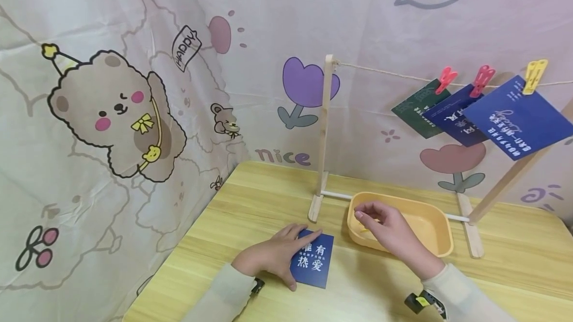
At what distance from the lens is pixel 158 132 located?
49.5 cm

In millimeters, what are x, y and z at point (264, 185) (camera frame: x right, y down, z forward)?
(-73, 92, 752)

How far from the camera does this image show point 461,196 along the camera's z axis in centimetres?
66.1

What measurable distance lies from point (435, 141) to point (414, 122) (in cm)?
15.2

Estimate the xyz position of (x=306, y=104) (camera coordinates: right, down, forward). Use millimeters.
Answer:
(54, -168, 591)

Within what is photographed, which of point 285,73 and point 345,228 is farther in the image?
point 345,228

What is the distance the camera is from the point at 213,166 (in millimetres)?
716

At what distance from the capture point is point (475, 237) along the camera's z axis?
57.1 centimetres

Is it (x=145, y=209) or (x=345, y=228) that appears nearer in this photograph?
(x=145, y=209)

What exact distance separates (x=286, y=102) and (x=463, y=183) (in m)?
0.590

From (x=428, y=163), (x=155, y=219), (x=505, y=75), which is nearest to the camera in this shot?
(x=505, y=75)

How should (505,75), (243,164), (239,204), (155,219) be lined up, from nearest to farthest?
(505,75)
(155,219)
(239,204)
(243,164)

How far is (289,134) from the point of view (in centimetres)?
70.7

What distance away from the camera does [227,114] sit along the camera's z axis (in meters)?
0.680

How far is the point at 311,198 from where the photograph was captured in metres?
0.699

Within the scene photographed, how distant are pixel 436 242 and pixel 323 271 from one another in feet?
1.010

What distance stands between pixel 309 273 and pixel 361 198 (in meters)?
0.253

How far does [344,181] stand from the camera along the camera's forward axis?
29.65 inches

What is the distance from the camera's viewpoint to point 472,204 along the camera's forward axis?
643 millimetres

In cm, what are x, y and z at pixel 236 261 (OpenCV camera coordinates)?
(-10.1, 23.1, 47.1)

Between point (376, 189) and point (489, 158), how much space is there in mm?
301

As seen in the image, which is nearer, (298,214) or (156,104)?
(156,104)

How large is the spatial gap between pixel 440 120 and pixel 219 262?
61.9cm
